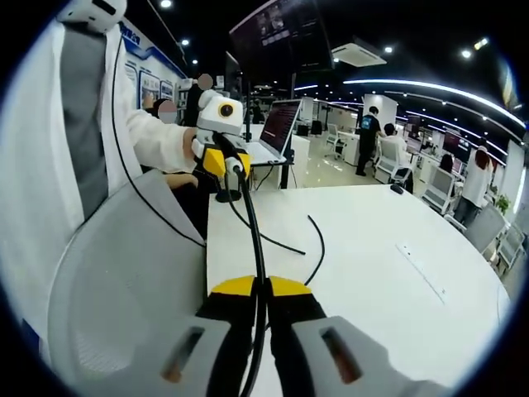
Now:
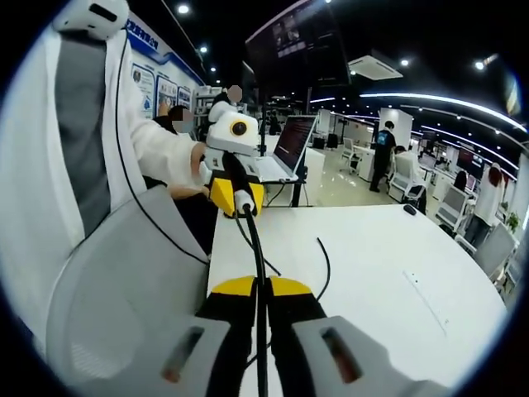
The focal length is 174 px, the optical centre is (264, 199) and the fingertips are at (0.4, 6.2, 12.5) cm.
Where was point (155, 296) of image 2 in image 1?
[155, 279]
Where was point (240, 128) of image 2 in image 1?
[227, 110]
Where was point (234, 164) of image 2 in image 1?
[223, 141]
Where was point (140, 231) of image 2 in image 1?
[138, 213]
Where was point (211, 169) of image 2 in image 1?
[203, 143]
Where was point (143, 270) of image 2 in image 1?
[142, 253]
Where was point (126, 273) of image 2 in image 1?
[125, 256]
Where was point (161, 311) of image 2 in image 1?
[162, 294]
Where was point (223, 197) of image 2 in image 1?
[215, 161]
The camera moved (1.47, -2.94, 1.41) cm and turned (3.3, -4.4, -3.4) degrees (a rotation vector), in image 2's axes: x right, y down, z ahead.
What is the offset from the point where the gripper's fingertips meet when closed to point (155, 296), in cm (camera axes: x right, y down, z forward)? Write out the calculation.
In image 1: (155, 279)
Lens distortion: too large to triangulate
Depth by eye ≈ 22.8 cm
Right of the camera ≈ -19.3 cm
Down from the camera ≈ 17.2 cm
From the fingertips = (right, down, depth) - fingertips = (-19.3, 17.2, 22.8) - (0.4, 6.2, 12.5) = (-19.7, 11.0, 10.3) cm
Would the fingertips close on that exact spot? no
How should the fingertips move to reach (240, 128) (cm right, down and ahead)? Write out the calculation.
In image 1: (227, 110)
Lens distortion: too large to triangulate
Depth by eye ≈ 24.8 cm
Right of the camera ≈ -3.7 cm
Down from the camera ≈ -10.7 cm
From the fingertips = (right, down, depth) - fingertips = (-3.7, -10.7, 24.8) - (0.4, 6.2, 12.5) = (-4.1, -16.9, 12.3) cm
Would the fingertips close on that exact spot? no
